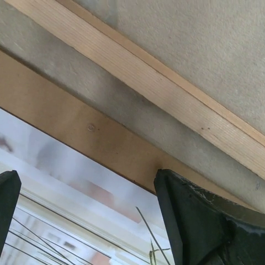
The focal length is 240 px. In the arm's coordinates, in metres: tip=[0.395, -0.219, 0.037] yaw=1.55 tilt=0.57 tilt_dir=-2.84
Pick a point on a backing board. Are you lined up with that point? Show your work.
Backing board: pixel (46, 105)
Going straight down, the gripper lands at: (94, 164)
Gap right in the image ≈ -0.032 m
Gap up in the image ≈ 0.039 m
Image right, in the arm's axes = (cos(yaw), sin(yaw)) = (cos(1.55), sin(1.55)) = (0.021, 1.000)
Image up, in the arm's axes = (-sin(yaw), cos(yaw)) = (-1.000, 0.021)
Move = gap right × image right + gap up × image up = -0.032 × (0.021, 1.000) + 0.039 × (-1.000, 0.021) = (-0.040, -0.031) m
Target = tip + move = (0.395, -0.219) + (-0.040, -0.031) = (0.355, -0.250) m
Length of the move = √((-0.040)² + (-0.031)²) = 0.051 m
Lined up (within 0.02 m)? 0.051 ≥ 0.02, so no
